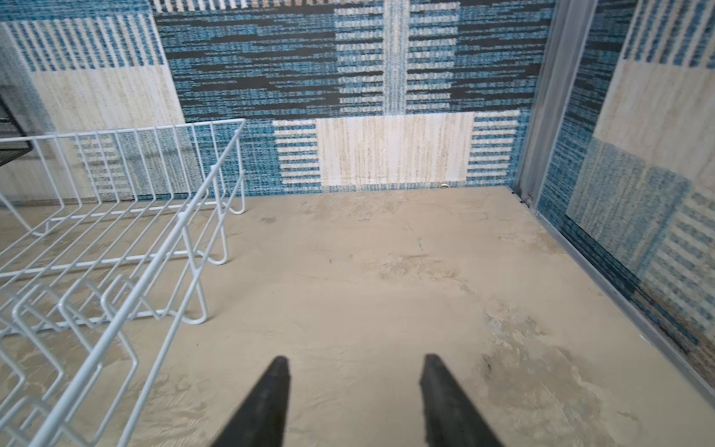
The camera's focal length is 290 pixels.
How much farther into the scene does the spot at (294, 228) lie than the spot at (311, 382) in millimetres?
168 mm
How much farther into the scene does the spot at (507, 400) lie than the spot at (496, 444) in millimetres?
151 mm
How much farther into the scene does the spot at (459, 12) lie than the spot at (225, 418) in millimetres?
176 mm
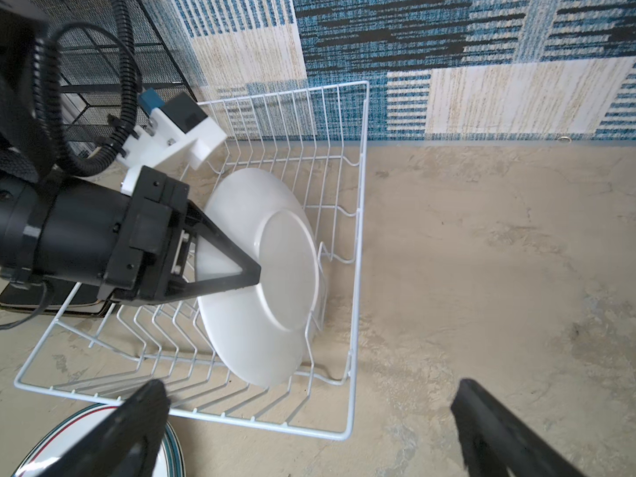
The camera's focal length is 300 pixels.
How much farther into the scene does the spot at (5, 384) lie than the spot at (111, 215) in millimetres?
254 mm
How much farther into the scene does the spot at (258, 325) lie than the spot at (136, 255) in millimetres?
102 mm
